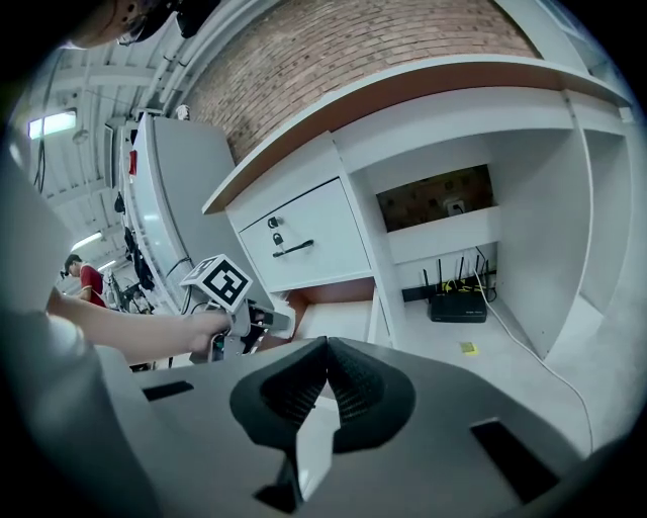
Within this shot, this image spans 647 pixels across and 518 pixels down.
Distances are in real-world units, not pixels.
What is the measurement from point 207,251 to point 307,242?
2.195ft

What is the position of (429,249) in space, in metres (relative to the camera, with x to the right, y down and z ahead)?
(0.475, -0.043, 0.620)

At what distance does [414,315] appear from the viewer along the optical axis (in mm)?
727

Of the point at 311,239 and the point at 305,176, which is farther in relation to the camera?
the point at 311,239

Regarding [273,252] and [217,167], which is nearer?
[273,252]

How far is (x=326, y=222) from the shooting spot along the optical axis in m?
0.29

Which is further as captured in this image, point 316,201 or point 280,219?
point 280,219

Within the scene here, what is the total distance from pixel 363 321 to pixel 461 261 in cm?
65.7

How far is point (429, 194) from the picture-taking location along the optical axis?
642 mm

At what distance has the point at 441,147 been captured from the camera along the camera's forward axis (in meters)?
0.45

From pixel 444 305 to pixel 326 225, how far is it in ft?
2.51

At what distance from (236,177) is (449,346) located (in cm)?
90.3

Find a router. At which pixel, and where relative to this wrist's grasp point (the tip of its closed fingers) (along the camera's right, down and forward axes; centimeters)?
[456,303], offset (66.9, 17.0, 50.8)

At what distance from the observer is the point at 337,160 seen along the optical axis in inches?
9.21

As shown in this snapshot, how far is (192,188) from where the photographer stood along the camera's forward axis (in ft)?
2.04

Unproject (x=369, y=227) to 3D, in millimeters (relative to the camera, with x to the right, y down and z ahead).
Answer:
(88, -63, 293)

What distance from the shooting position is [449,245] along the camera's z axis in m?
0.58

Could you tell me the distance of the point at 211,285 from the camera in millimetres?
163
